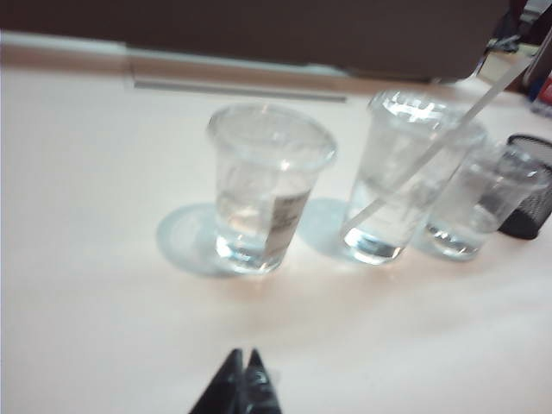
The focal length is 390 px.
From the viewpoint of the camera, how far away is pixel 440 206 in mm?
411

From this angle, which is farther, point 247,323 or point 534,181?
point 534,181

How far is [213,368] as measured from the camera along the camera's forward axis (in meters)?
0.261

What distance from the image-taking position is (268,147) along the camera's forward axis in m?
0.274

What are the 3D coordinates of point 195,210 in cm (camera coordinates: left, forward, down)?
(8.8, 39.0, 0.2)

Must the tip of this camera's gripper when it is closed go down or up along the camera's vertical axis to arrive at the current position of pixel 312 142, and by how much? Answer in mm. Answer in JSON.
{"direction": "up", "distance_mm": 87}

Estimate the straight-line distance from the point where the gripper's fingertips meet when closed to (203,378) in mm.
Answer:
180

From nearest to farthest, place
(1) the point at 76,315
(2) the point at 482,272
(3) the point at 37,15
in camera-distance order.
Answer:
(1) the point at 76,315
(2) the point at 482,272
(3) the point at 37,15

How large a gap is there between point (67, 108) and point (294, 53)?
45.5 cm

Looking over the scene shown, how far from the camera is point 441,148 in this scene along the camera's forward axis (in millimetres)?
303

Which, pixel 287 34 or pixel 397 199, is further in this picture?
pixel 287 34

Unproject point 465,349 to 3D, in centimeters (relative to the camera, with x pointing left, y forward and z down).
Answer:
(-14.8, 32.1, 11.6)

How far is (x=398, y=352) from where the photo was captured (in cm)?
30.5

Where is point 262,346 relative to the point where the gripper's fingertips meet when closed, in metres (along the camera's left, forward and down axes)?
(0.006, 0.188, 0.062)

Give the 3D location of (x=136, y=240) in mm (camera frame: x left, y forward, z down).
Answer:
(127, 341, 28)

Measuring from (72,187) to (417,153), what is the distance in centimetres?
31.7

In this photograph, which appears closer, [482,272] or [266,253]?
[266,253]

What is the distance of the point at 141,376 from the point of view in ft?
0.809

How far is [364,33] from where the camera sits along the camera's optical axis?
81.1 cm

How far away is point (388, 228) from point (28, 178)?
13.50 inches

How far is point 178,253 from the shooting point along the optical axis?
33.9 centimetres

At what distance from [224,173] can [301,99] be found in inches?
17.97

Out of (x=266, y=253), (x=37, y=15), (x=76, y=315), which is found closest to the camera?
(x=76, y=315)

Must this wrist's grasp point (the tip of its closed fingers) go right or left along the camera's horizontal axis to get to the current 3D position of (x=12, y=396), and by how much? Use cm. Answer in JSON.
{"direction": "left", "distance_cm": 14.4}

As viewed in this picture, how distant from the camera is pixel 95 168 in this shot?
16.13 inches

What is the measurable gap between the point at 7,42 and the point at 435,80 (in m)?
0.895

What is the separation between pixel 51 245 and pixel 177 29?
0.504 meters
